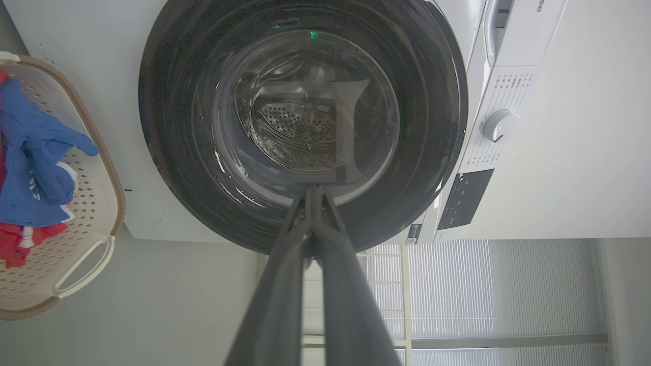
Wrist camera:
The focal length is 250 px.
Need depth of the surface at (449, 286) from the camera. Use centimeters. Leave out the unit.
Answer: 201.0
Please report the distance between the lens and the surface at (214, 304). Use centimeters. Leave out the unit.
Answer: 113.5
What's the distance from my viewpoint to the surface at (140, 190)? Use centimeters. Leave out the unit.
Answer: 52.5
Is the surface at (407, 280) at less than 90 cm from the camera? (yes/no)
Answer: No
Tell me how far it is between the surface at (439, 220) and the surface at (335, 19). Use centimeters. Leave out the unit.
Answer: 46.2
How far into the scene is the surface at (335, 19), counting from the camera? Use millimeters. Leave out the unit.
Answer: 331
